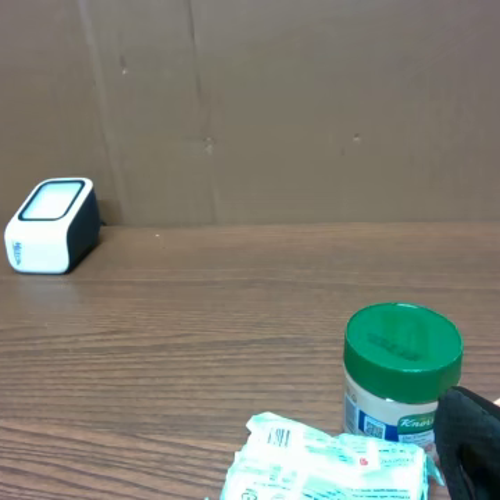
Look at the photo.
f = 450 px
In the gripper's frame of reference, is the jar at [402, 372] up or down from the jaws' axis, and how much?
Down by 3.5 inches.
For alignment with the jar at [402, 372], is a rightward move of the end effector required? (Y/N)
Y.
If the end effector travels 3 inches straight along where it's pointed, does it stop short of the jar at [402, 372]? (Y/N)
Y.
